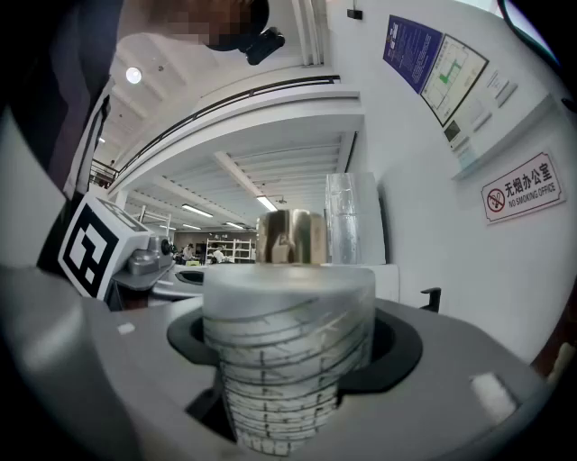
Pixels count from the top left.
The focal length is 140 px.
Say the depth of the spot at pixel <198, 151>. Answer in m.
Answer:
1.425 m.
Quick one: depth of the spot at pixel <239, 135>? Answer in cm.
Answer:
127.0 cm.
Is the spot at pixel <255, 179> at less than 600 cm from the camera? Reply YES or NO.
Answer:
YES.
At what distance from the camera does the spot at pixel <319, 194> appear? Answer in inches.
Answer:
130.2 in.
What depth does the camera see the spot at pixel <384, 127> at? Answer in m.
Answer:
0.707 m.
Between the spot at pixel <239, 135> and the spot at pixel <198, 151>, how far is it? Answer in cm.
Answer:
64.2 cm.
